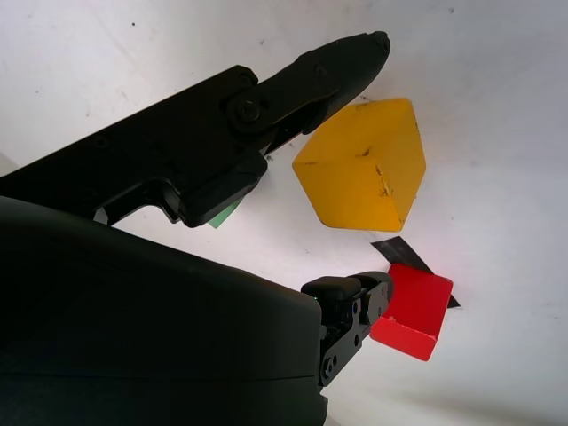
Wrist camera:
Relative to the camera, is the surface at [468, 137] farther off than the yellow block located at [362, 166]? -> yes
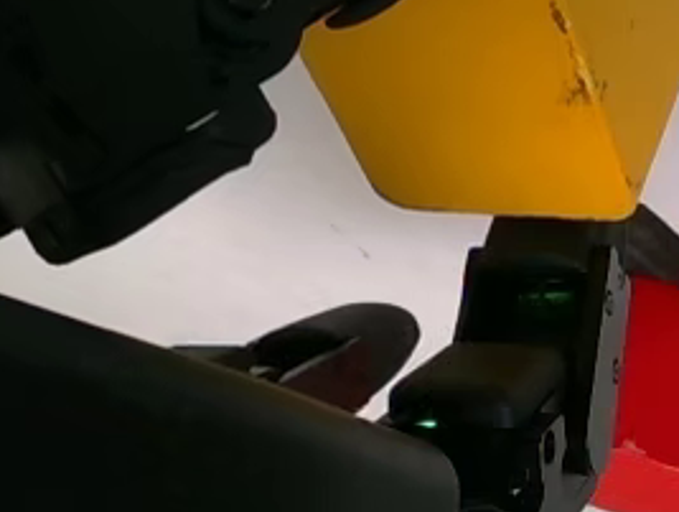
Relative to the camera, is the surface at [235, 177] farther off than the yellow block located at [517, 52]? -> yes
